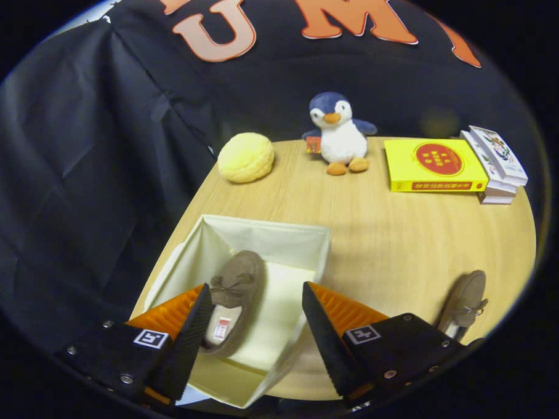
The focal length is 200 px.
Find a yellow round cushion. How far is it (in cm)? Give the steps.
Position in the image: (245, 156)
Edge pixels: (218, 158), (274, 158)
Size in pixels = 274 − 218 = 56 px
Real size ≈ 14.9 cm
Depth = focal length × real size / size in pixels = 200 × 14.9 / 56 = 53.2 cm
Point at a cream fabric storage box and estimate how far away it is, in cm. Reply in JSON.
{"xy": [281, 237], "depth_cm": 25.8}
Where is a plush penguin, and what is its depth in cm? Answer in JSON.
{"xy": [339, 133], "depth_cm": 41.2}
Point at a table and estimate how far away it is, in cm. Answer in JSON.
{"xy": [379, 234], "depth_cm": 33.5}
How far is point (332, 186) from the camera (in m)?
0.457
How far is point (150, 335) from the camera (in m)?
0.065
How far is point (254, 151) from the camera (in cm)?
49.3
